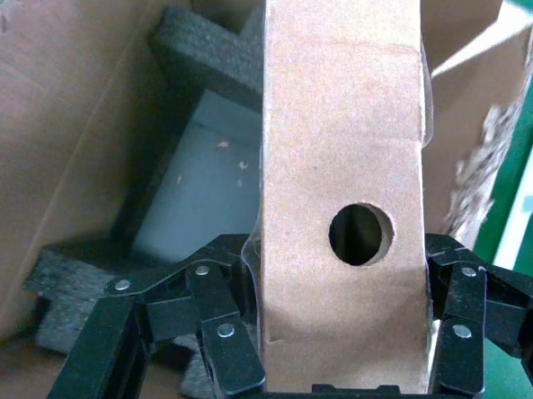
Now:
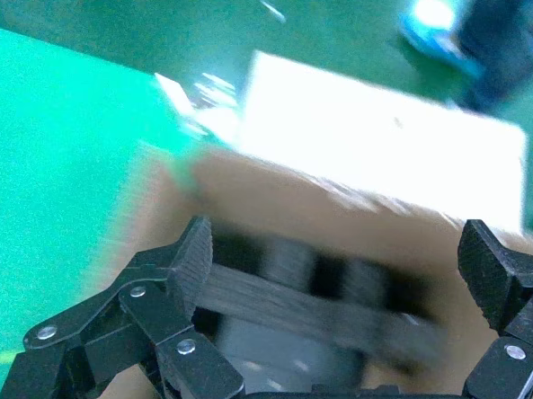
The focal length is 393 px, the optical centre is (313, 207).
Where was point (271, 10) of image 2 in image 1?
out of view
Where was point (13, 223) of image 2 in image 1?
out of view
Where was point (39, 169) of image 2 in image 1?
out of view
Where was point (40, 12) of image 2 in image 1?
out of view
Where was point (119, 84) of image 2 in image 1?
out of view
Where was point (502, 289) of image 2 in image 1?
on the gripper
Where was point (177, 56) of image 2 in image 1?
out of view
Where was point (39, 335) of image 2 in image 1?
on the gripper
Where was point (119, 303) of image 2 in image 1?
on the gripper
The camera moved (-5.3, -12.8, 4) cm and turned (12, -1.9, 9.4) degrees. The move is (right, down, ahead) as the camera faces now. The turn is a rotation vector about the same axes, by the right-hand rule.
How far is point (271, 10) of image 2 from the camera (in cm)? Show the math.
Match in image 1: out of view, so can't triangulate
Depth ~ 136.4 cm
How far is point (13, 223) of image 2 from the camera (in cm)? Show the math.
Match in image 1: out of view, so can't triangulate
Depth ~ 41.1 cm
